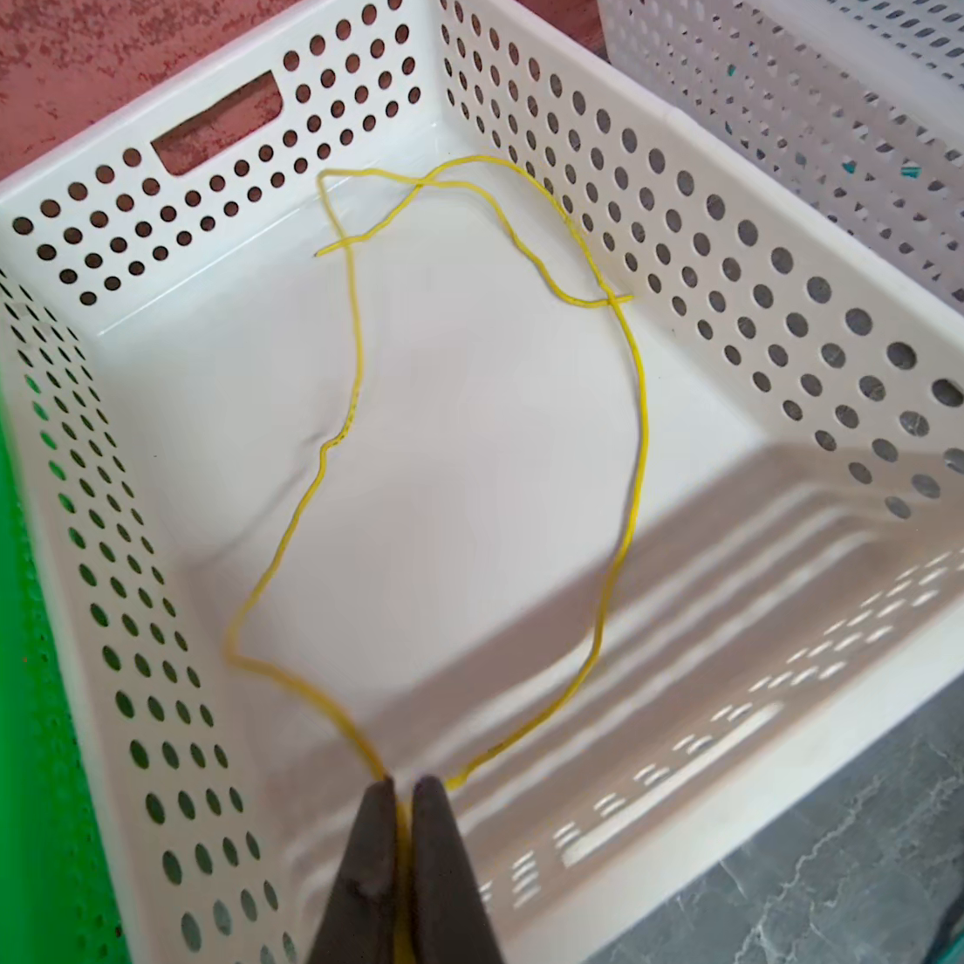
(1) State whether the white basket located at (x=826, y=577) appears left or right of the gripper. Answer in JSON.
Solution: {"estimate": "right"}
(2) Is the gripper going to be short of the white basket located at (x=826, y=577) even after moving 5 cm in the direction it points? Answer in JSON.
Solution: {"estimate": true}
